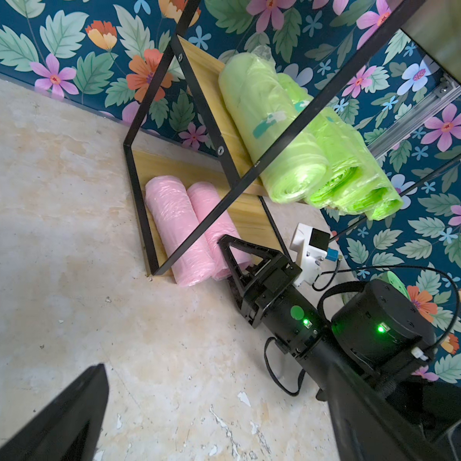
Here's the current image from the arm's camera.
Query: If the pale pink roll at column 166, row 199 is struck on the side facing away from the light green roll at column 259, row 103, which way does it get knocked from the camera's view, right or left?
Result: right
Query: If this photo were mirrored horizontally, which would appear on the left, the pale pink roll at column 166, row 199 or the light green roll at column 259, row 103?
Result: the light green roll
Query: If you crop this photo a little at a time from the top edge, which of the pale pink roll at column 166, row 199 or the light green roll at column 259, row 103 gets cut off first?
Result: the light green roll
